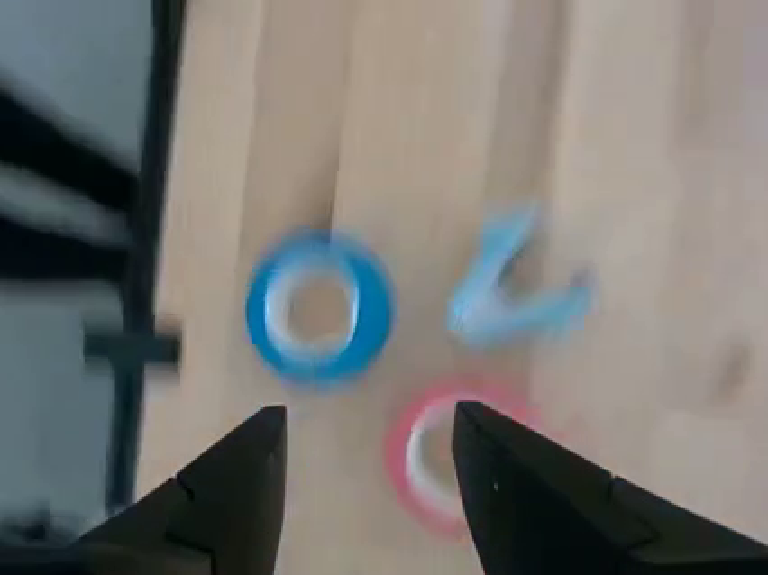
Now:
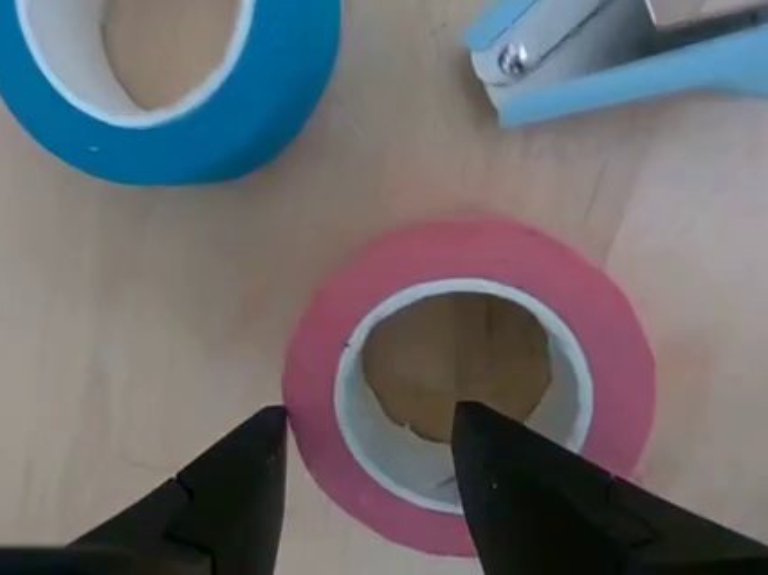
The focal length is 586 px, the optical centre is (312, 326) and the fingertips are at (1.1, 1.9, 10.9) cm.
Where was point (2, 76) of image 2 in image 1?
[253, 328]
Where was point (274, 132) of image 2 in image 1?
[369, 348]
